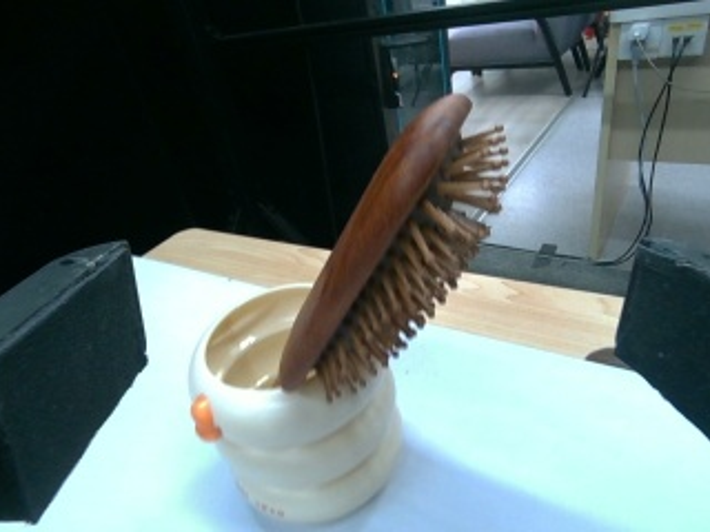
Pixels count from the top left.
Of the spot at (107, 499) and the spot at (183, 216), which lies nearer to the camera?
spot at (107, 499)
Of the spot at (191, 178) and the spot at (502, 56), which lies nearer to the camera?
spot at (191, 178)
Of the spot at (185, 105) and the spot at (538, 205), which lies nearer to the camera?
spot at (185, 105)
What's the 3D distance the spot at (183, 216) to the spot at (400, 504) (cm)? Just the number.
133
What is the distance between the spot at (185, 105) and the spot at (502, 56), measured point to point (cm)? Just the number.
252
